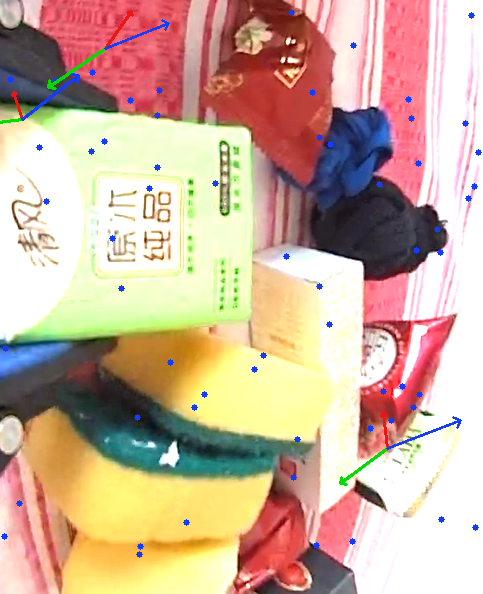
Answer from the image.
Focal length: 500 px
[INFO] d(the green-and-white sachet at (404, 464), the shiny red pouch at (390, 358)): 6.1 cm
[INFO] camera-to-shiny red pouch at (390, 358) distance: 22.4 cm
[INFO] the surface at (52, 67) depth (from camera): 8.3 cm
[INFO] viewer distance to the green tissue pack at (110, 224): 10.5 cm
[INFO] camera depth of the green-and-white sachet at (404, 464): 23.7 cm
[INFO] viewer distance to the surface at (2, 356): 8.8 cm
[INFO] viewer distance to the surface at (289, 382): 16.7 cm
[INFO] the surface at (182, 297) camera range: 12.0 cm
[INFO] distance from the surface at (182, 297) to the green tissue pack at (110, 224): 2.6 cm
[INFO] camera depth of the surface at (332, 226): 21.0 cm
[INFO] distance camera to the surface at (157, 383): 15.6 cm
